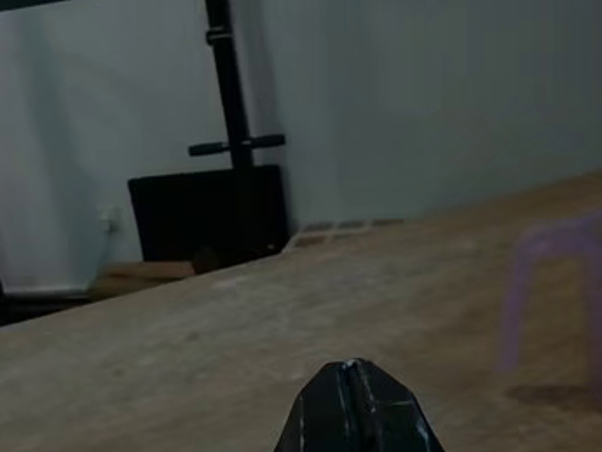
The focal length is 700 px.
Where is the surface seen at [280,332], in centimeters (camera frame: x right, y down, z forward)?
(-1.5, 8.1, 52.2)

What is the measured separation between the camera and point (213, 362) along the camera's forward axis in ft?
1.613

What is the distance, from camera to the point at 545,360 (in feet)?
1.437

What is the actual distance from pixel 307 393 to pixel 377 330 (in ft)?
1.368

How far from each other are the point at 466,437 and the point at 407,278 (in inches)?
9.09

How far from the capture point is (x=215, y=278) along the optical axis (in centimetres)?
65.1

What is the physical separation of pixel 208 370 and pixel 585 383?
9.57 inches

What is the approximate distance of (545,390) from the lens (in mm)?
406

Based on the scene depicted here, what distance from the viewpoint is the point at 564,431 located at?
365mm

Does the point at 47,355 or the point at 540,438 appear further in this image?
the point at 47,355

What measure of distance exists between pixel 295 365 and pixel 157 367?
0.333 feet

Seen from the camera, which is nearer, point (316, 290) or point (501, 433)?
point (501, 433)

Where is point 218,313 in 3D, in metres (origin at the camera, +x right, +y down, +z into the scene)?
(-0.067, 0.073, 0.573)

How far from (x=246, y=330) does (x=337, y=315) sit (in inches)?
2.80

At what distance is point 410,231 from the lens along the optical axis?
2.317 ft

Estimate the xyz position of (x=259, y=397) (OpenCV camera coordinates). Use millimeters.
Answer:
(-26, 109, 438)

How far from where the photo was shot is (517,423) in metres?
0.379

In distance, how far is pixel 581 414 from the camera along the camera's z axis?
37.9cm

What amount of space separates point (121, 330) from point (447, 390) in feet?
0.904

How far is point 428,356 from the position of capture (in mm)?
459
